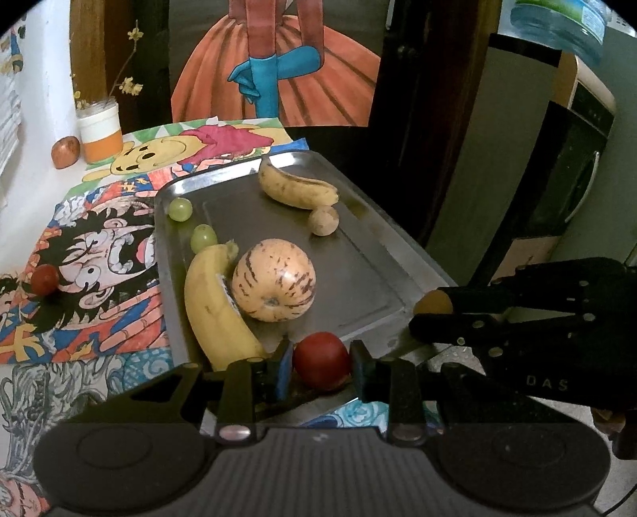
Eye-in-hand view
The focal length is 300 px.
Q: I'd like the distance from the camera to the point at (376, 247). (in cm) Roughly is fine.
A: The camera is 26 cm from the point at (376, 247).
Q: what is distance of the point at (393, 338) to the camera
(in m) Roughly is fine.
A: 0.20 m from the camera.
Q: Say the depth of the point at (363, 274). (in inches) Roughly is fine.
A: 9 in from the camera.
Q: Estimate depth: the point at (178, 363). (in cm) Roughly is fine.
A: That's 16 cm.
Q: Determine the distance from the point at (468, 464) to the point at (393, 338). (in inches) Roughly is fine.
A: Somewhere around 6 in.
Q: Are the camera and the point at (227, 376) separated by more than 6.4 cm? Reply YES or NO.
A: YES.
